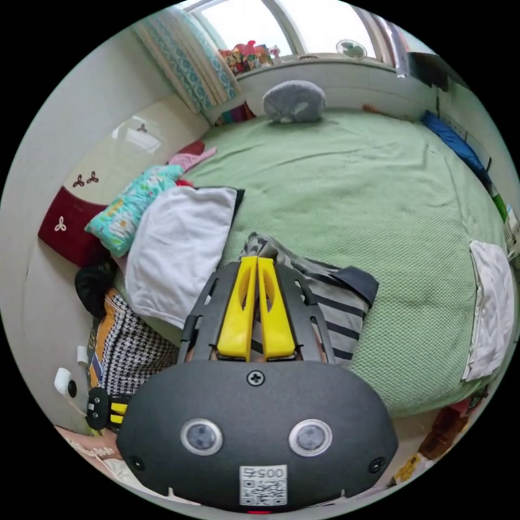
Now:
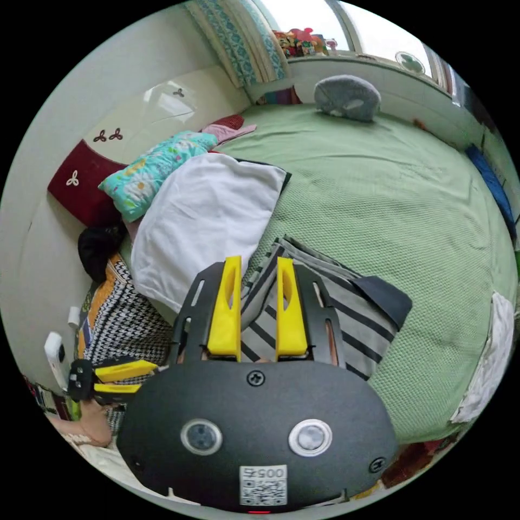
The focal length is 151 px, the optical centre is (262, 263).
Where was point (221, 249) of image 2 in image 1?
[193, 264]
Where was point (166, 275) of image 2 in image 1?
[155, 294]
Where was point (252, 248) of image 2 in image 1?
[215, 259]
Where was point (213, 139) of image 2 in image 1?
[178, 169]
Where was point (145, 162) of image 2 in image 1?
[123, 201]
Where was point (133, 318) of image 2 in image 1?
[137, 345]
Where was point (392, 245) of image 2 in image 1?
[339, 227]
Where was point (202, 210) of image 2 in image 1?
[174, 236]
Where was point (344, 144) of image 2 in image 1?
[292, 149]
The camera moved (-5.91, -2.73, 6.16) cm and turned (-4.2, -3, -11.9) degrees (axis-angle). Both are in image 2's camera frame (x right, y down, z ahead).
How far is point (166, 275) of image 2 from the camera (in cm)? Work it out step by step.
In image 1: (155, 294)
Lens distortion: too large to triangulate
Depth by eye ≈ 25.3 cm
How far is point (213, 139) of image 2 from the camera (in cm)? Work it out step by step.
In image 1: (178, 169)
Lens distortion: too large to triangulate
Depth by eye ≈ 57.2 cm
